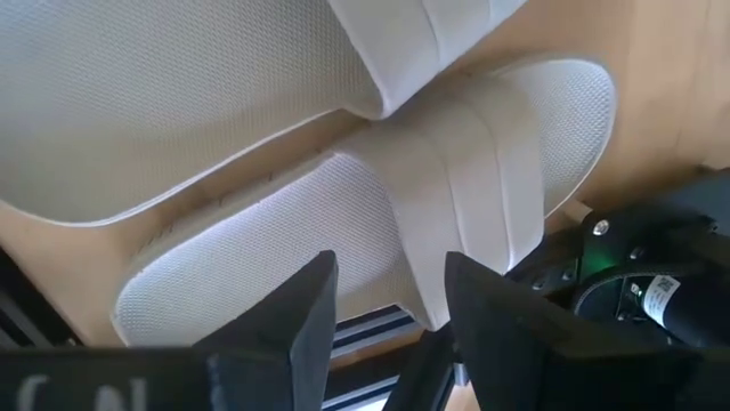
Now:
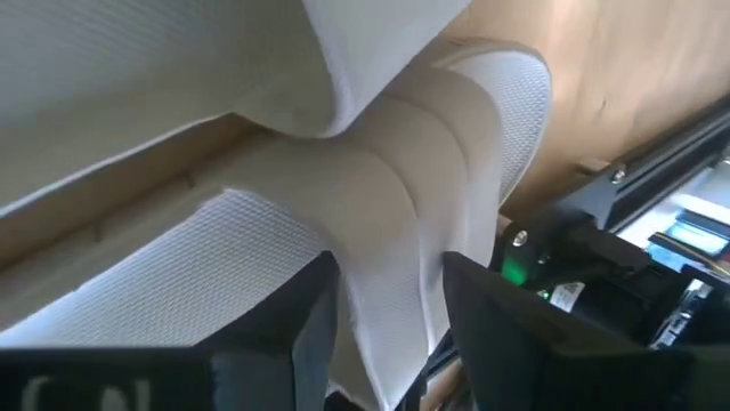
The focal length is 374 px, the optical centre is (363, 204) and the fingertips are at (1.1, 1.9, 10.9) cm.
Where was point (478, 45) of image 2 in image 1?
[534, 56]
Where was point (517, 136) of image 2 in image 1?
[585, 130]
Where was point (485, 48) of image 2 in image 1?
[540, 58]
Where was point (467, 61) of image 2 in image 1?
[520, 70]
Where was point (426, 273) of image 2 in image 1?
[463, 226]
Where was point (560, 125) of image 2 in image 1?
[664, 123]
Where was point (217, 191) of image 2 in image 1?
[331, 155]
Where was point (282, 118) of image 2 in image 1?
[364, 109]
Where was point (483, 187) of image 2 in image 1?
[516, 169]
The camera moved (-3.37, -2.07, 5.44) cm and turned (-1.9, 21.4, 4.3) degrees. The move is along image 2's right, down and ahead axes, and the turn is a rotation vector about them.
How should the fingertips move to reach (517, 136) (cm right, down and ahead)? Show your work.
In image 1: (585, 130)
Lens distortion: small
Corrected for the turn = (585, 130) rotated by (1.9, -21.4, -4.3) degrees = (420, 118)
Disparity in x = 420 - 517 = -97 px
Pixels from centre = 420 - 363 = 57 px
Depth = (focal length * move right - pixels from centre * move ahead) / disparity = (374 * (-3.37) - 57 * 5.44) / (-97) = (-1260.38 - 310.08) / (-97) = -1570.46 / (-97) = 16.2 cm
Right of the camera = (x - centre x) * depth / focal length = (517 - 363) * 16.2 / 374 = 6.7 cm
Down from the camera = (y - centre y) * depth / focal length = (136 - 204) * 16.2 / 374 = -2.9 cm
From the fingertips = (right, down, depth) - fingertips = (6.7, -2.9, 16.2) - (1.1, 1.9, 10.9) = (5.6, -4.8, 5.3) cm
Between the fingers? no
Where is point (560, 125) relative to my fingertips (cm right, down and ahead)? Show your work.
In image 1: (664, 123)
Lens distortion: small
Corrected for the turn = (664, 123) rotated by (1.9, -21.4, -4.3) degrees = (476, 112)
Disparity in x = 476 - 560 = -84 px
Pixels from centre = 476 - 363 = 113 px
Depth = (focal length * move right - pixels from centre * move ahead) / disparity = (374 * (-3.37) - 113 * 5.44) / (-84) = (-1260.38 - 614.72) / (-84) = -1875.1 / (-84) = 22.3 cm
Right of the camera = (x - centre x) * depth / focal length = (560 - 363) * 22.3 / 374 = 11.7 cm
Down from the camera = (y - centre y) * depth / focal length = (125 - 204) * 22.3 / 374 = -4.7 cm
From the fingertips = (right, down, depth) - fingertips = (11.7, -4.7, 22.3) - (1.1, 1.9, 10.9) = (10.6, -6.6, 11.4) cm
Between the fingers? no
